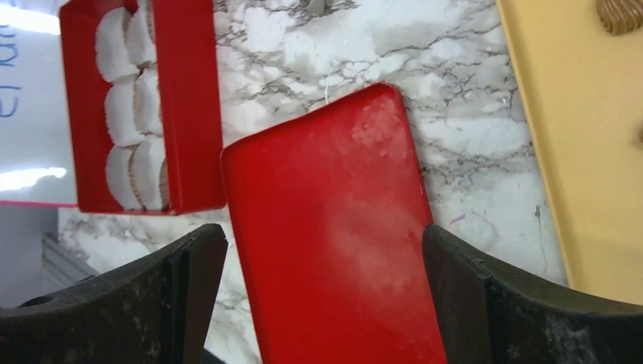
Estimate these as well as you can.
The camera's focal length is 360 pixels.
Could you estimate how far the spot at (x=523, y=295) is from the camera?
Depth: 0.072 m.
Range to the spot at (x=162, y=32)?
Its depth is about 0.334 m.
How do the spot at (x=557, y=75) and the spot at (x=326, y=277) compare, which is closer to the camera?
The spot at (x=557, y=75) sits closer.
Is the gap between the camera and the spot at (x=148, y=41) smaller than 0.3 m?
No.
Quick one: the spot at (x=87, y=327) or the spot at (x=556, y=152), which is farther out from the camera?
The spot at (x=556, y=152) lies farther out.
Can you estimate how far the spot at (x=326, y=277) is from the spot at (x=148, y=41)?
0.332 m
